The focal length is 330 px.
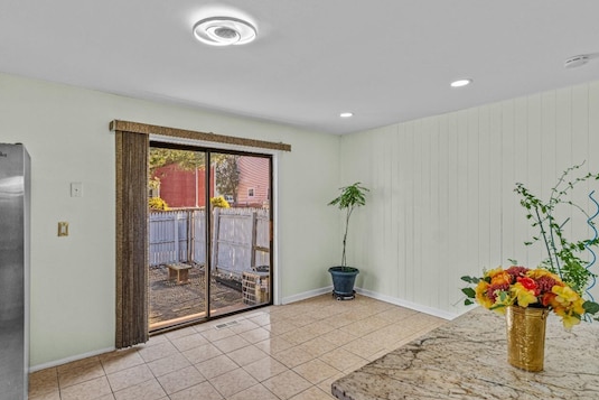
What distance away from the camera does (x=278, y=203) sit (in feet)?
14.4

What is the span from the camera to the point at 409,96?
126 inches

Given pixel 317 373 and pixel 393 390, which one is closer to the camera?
pixel 393 390

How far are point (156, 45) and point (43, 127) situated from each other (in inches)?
54.8

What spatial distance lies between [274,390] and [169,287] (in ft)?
6.00

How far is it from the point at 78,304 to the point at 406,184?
375cm

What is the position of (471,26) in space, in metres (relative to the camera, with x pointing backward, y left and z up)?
(-1.93, -1.00, 1.01)

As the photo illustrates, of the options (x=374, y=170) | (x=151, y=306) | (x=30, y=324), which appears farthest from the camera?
(x=374, y=170)

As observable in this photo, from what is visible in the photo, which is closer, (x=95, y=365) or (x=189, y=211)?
(x=95, y=365)

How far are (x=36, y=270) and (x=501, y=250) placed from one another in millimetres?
4311

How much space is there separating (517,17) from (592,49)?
851 millimetres

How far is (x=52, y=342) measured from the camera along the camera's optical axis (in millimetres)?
2744

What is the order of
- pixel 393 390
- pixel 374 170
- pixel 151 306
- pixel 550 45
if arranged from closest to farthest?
pixel 393 390 → pixel 550 45 → pixel 151 306 → pixel 374 170

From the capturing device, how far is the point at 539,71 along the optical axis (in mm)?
2584

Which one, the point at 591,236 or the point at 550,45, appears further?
the point at 591,236

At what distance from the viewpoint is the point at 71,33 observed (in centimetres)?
196

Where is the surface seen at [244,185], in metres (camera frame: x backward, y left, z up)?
(-4.22, 0.71, 0.18)

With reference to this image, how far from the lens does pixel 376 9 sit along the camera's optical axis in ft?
5.76

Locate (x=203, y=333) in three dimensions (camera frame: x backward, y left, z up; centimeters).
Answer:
(-345, 102, -141)

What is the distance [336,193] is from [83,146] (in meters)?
3.32

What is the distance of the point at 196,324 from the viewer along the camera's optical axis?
3.66m

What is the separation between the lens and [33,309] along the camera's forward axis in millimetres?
2657

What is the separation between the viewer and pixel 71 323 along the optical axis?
2838 mm
